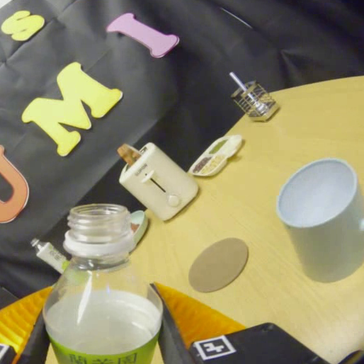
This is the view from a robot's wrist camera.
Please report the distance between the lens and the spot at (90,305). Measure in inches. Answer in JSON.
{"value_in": 3.0}

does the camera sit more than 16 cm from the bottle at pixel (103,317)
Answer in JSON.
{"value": false}

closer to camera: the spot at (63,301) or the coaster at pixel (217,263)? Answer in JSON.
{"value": "spot at (63,301)"}

